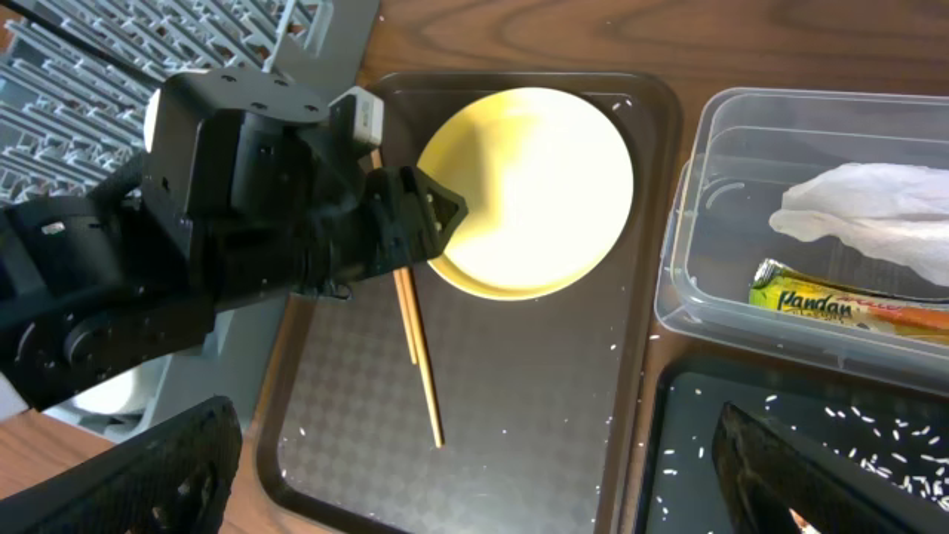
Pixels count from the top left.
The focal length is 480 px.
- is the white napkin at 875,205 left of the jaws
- no
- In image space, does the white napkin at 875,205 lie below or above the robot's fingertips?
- above
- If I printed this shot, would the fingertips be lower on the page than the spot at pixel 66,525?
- no
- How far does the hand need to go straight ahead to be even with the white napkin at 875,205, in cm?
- 21.6 cm
